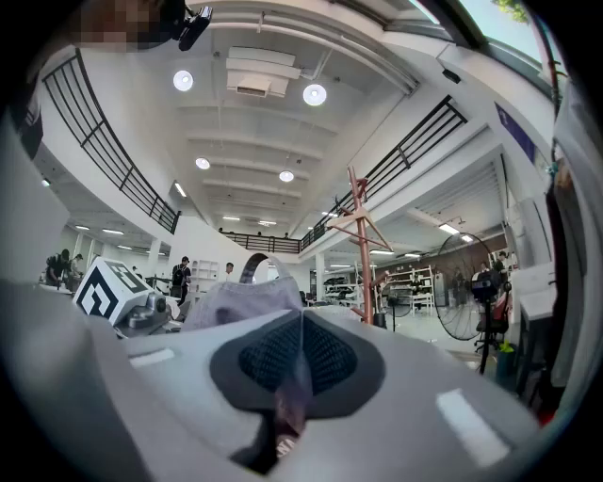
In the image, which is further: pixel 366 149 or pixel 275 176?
pixel 275 176

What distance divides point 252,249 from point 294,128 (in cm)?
519.4

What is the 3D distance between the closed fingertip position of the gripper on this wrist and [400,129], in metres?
3.714

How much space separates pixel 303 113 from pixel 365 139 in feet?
6.381

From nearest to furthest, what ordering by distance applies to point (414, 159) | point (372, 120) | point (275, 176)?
point (414, 159), point (372, 120), point (275, 176)

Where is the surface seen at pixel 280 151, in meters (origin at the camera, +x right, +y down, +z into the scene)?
(-0.824, -3.171, 4.487)

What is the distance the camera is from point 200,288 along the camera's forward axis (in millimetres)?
3824

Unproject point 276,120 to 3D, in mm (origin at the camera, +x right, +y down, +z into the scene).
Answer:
(-820, -3629, 3502)

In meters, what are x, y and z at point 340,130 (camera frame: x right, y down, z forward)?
(1.176, -3.531, 3.786)

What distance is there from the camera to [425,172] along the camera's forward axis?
1625mm

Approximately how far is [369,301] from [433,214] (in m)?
3.658

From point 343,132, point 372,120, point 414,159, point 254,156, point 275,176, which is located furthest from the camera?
point 275,176

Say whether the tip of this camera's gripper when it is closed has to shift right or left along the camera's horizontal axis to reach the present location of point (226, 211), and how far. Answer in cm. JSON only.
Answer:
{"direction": "left", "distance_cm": 389.3}

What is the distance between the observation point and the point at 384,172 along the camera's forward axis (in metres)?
2.635

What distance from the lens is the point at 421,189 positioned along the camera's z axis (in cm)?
171.1

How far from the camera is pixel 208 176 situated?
16.952 feet

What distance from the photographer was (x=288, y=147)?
4.386m

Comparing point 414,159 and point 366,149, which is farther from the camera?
point 366,149

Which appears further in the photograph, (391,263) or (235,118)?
(391,263)

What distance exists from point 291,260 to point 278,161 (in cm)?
426.6

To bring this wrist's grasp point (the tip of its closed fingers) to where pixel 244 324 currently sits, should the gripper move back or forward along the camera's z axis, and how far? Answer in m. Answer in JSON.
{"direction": "back", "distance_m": 0.032}

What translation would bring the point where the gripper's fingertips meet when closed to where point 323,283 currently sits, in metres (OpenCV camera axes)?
(0.675, 1.389, 4.513)

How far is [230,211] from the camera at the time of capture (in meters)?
6.630

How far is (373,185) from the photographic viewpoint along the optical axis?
291.6 cm

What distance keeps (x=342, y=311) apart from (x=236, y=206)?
267.42 inches

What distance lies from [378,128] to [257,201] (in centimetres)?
588.6

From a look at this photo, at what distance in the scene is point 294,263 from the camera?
6393mm
